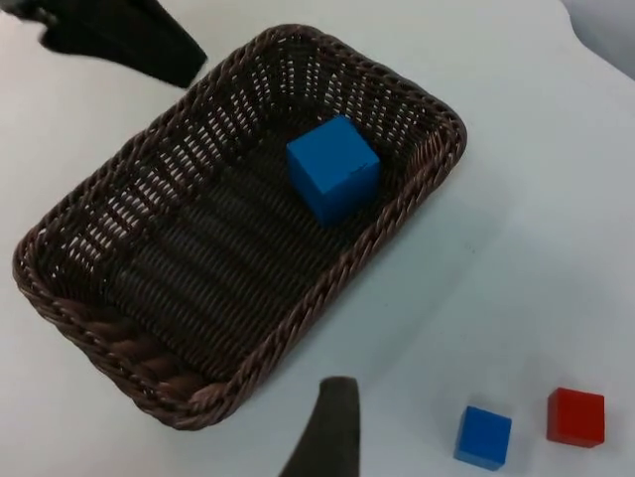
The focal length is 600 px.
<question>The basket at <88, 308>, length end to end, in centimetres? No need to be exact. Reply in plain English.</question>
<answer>29 centimeters or so.</answer>
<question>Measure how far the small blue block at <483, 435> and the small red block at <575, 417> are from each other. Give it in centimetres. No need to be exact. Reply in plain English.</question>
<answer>Roughly 6 centimeters.</answer>
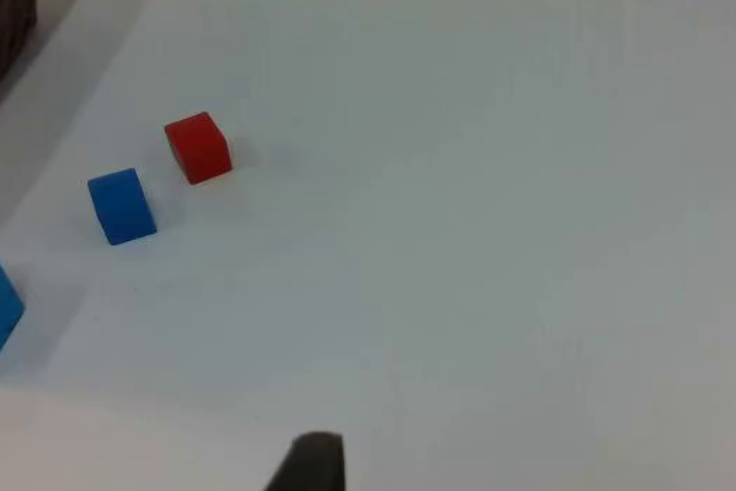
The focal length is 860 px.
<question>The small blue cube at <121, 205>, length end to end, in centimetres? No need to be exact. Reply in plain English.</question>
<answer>4 centimeters or so.</answer>
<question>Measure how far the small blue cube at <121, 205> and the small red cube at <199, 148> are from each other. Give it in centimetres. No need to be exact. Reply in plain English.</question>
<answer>Roughly 6 centimeters.</answer>
